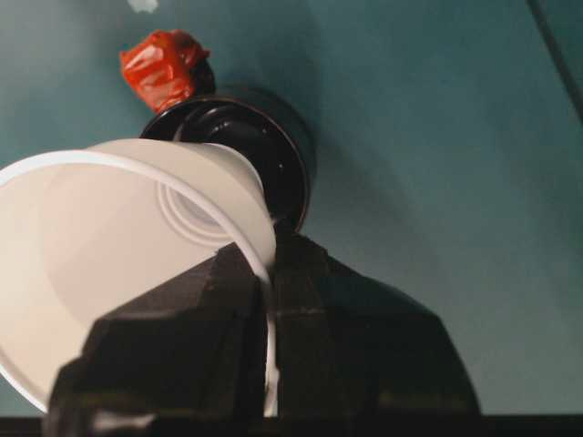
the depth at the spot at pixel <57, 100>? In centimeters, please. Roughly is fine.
Approximately 27 centimeters.
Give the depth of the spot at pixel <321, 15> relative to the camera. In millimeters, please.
Approximately 255 millimeters.
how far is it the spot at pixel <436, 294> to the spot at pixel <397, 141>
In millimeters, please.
I get 82 millimeters.
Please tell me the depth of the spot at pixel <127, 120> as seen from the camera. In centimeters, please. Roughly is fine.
The camera is 28 centimeters from the spot at pixel <127, 120>.
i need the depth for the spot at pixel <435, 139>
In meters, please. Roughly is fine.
Roughly 0.27 meters.
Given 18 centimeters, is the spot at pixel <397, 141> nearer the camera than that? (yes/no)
no
